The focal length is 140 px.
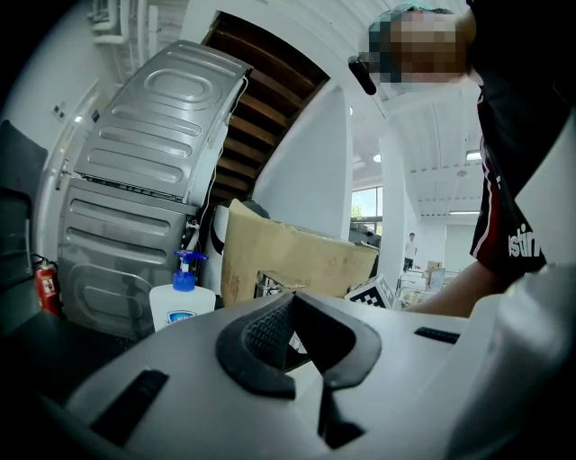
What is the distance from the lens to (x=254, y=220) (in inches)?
14.98

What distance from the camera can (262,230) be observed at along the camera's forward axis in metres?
0.347

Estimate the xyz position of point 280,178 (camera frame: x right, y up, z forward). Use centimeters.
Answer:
(-11.0, 62.1, 162.8)

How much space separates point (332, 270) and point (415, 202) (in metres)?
4.719

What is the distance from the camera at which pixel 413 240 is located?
156.04 inches

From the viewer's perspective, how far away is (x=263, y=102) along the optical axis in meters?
1.181

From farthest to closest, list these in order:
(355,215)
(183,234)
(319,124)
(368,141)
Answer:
1. (355,215)
2. (368,141)
3. (319,124)
4. (183,234)

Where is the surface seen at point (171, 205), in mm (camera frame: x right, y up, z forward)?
(-388, 75, 363)

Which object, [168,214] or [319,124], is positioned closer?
[168,214]

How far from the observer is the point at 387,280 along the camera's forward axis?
1.203 meters

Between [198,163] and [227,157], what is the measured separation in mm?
1493

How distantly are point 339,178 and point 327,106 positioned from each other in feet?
3.224

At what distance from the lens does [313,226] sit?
102.6 cm

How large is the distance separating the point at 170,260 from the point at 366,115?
6.973 feet

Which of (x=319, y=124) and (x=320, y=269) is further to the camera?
(x=319, y=124)

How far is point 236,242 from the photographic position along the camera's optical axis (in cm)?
46.6

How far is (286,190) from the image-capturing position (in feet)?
4.766

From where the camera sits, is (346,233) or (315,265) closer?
(315,265)

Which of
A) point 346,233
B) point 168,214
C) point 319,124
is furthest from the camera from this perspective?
point 319,124

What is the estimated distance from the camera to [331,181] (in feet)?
3.146

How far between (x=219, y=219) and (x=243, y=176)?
1032mm

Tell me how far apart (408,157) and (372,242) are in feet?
6.678

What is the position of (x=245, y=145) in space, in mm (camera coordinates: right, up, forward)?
(-564, 1059, 1547)
